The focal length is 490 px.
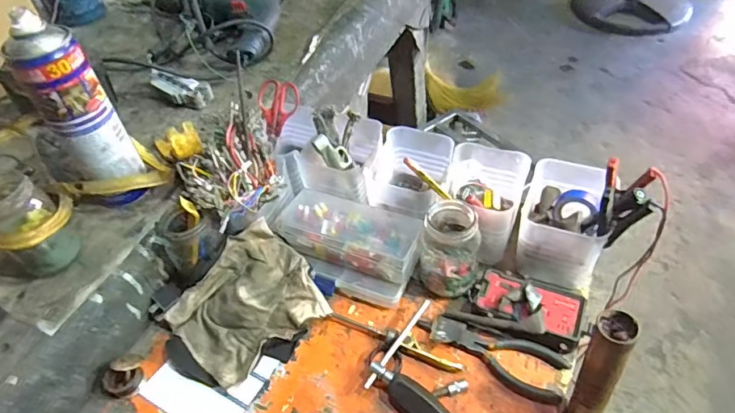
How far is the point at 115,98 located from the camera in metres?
0.728

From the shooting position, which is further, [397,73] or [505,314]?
[397,73]

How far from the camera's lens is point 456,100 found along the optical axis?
1385mm

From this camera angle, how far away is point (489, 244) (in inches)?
21.79

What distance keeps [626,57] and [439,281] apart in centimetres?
156.0

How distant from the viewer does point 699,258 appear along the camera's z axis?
44.79 inches

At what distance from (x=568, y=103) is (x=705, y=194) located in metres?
0.463

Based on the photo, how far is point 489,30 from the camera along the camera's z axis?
1904mm

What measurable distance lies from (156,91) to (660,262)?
1128 millimetres

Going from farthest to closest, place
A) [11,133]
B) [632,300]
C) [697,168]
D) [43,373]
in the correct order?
[697,168], [632,300], [11,133], [43,373]

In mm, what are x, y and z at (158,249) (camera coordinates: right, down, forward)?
(-237, 49, 554)

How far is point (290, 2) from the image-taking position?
92.3 cm

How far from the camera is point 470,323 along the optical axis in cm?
51.2

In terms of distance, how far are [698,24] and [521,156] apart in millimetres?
1709

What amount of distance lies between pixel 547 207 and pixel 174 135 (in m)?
0.422

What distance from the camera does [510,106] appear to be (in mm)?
1392

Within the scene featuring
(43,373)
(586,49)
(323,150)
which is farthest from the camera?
(586,49)

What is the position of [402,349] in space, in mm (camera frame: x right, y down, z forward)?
(36, 146, 495)

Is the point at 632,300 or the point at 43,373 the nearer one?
the point at 43,373

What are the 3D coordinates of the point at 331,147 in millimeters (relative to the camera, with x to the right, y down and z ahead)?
(-44, -73, 600)

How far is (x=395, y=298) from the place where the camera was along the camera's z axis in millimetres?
531

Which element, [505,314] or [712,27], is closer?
[505,314]

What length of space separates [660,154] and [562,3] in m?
0.882
